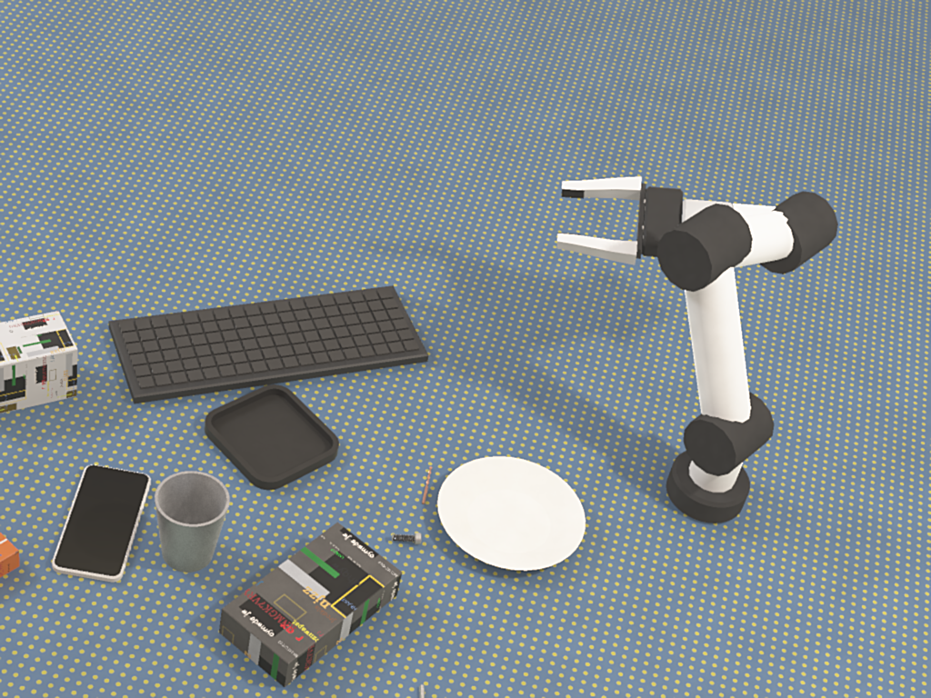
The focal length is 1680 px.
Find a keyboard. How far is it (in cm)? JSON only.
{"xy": [265, 343], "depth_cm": 199.1}
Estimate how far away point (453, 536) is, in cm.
181.6
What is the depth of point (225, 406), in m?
1.909
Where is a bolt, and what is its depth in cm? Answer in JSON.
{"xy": [408, 538], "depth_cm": 181.8}
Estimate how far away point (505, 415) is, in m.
1.994
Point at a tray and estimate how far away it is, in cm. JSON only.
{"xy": [271, 436], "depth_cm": 190.1}
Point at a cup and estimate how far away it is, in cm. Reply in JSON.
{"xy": [190, 507], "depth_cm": 175.7}
